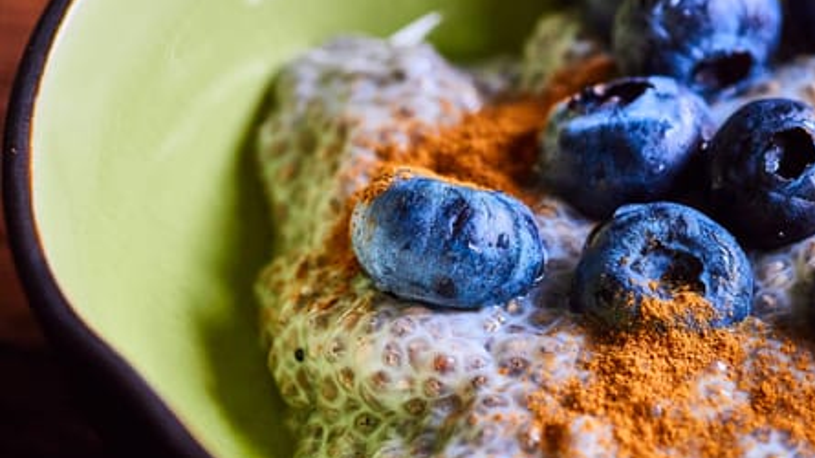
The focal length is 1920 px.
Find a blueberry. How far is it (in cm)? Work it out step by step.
Location: (445, 242)
Edges: (350, 222), (543, 262)
Span in pixels = √((543 − 350)² + (262 − 222)²) = 197 px
Actual span ≈ 1.5 cm
Depth = focal length × actual span ÷ span in pixels = 1920 × 1.5 ÷ 197 = 14.6 cm
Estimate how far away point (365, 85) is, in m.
0.172
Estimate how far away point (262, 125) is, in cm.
17.5
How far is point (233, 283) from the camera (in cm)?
16.7
